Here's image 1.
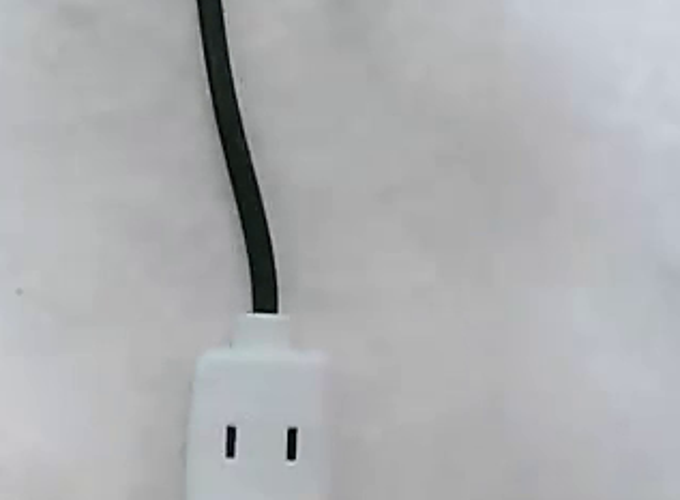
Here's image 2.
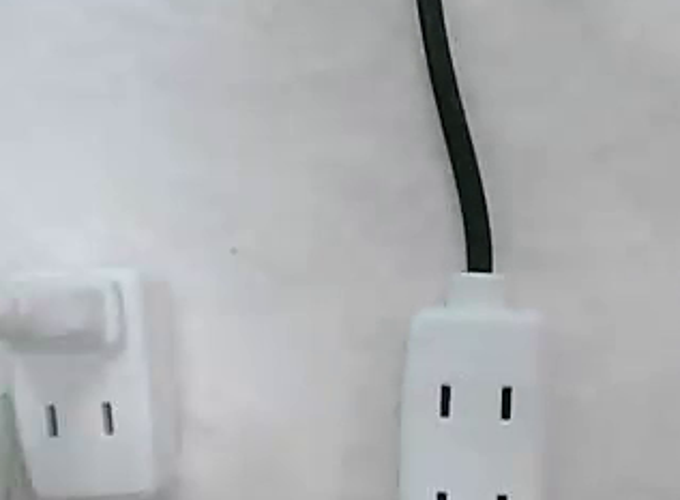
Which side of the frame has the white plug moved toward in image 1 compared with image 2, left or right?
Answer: left
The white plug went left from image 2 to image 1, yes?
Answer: yes
